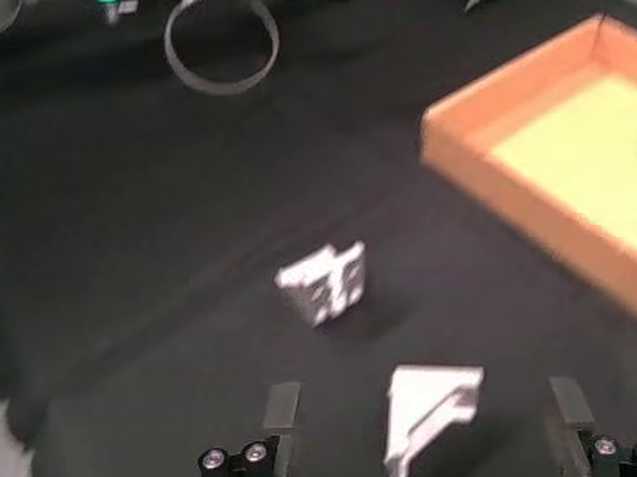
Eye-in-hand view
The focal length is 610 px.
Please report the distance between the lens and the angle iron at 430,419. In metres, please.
Maybe 0.292 m.
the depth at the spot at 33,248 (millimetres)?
The camera is 390 mm from the spot at 33,248.
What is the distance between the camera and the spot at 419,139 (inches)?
Looks like 17.1 in.
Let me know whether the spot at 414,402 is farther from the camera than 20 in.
No
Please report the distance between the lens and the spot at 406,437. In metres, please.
It's roughly 0.264 m from the lens.
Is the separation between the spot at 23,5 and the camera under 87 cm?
Yes
